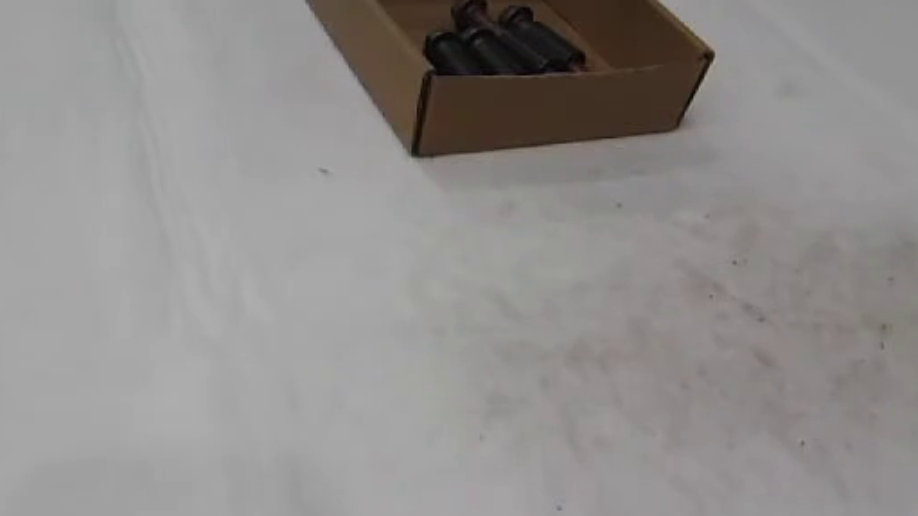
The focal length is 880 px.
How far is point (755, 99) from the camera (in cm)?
48.7
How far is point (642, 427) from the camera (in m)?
0.30
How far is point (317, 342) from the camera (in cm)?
29.8
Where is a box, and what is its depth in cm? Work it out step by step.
Position in the image: (557, 105)
Edge pixels: (356, 75), (705, 75)
Size in the image = 705 - 356 = 349 px
True size ~ 16.4 cm
Depth = focal length * true size / size in the image = 880 * 16.4 / 349 = 41.4 cm
